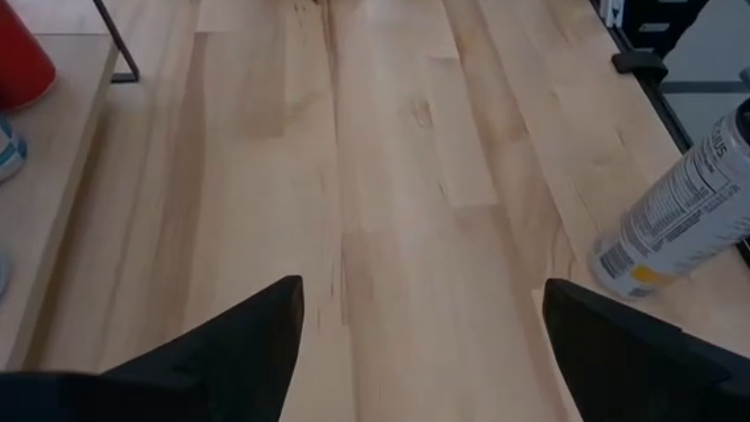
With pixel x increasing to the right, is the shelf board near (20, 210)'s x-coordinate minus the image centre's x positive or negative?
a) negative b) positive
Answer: a
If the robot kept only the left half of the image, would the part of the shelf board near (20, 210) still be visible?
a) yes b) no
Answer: a
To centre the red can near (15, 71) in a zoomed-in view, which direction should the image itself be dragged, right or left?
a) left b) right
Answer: b
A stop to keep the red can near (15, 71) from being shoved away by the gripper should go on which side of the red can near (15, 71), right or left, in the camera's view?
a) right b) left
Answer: b
